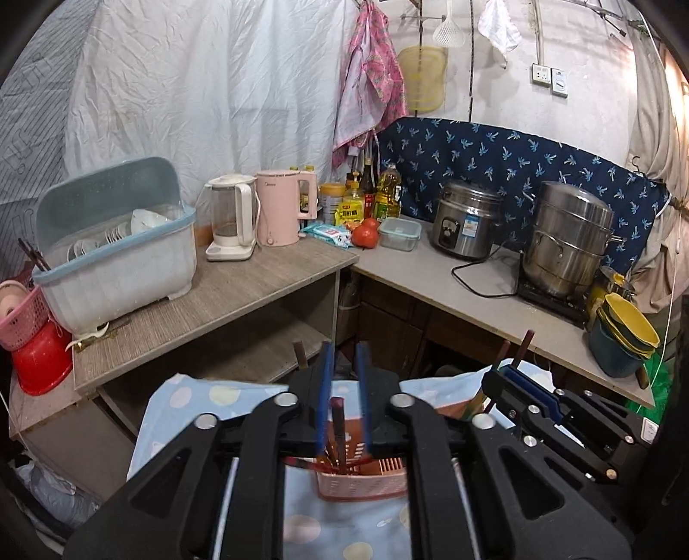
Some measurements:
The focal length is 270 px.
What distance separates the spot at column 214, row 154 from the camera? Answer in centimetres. 68.3 centimetres
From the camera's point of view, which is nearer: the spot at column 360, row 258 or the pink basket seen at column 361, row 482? the pink basket seen at column 361, row 482
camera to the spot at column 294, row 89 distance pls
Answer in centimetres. 81.3 centimetres
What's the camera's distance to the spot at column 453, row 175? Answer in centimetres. 106.8 centimetres
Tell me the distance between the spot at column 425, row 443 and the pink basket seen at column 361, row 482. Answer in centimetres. 21.2 centimetres
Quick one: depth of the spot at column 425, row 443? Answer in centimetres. 5.4 centimetres
